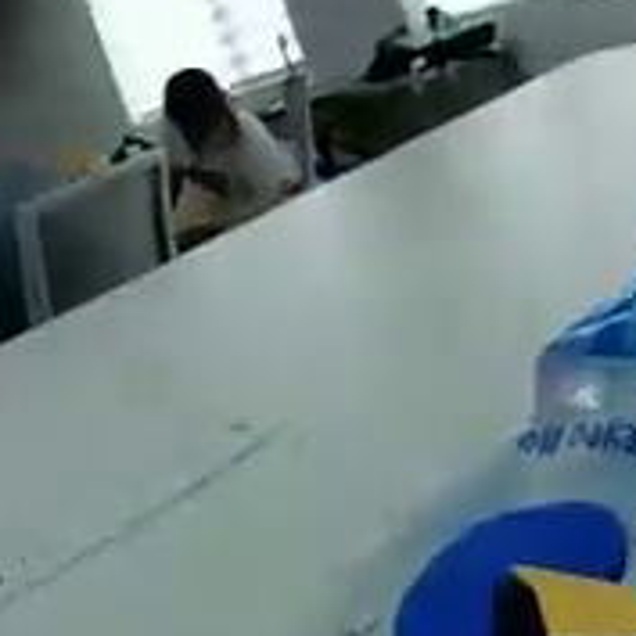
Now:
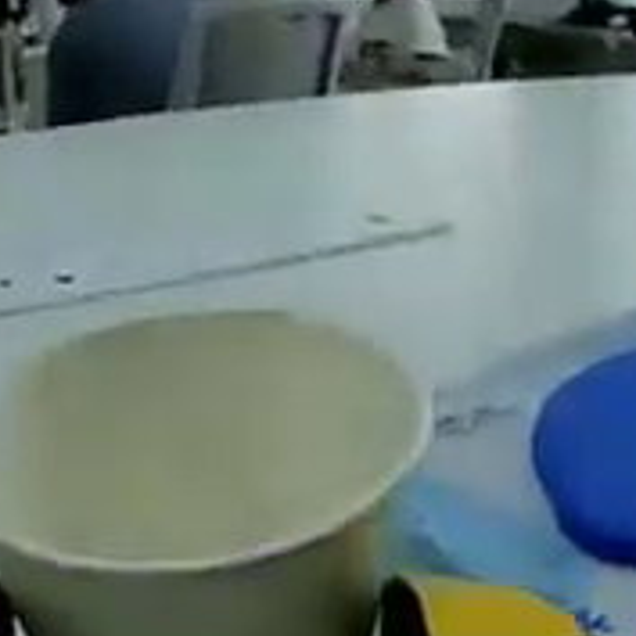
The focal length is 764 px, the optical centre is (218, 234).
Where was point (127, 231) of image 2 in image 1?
[30, 504]
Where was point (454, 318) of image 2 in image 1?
[324, 520]
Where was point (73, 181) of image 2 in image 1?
out of view
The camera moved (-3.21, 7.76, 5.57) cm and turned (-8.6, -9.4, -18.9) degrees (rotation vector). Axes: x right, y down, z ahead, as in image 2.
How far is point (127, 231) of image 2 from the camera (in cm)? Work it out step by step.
In image 1: (30, 504)
Lens distortion: too large to triangulate
Depth ≈ 50.1 cm
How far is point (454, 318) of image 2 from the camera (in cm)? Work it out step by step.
In image 1: (324, 520)
Lens distortion: too large to triangulate
Depth ≈ 33.8 cm
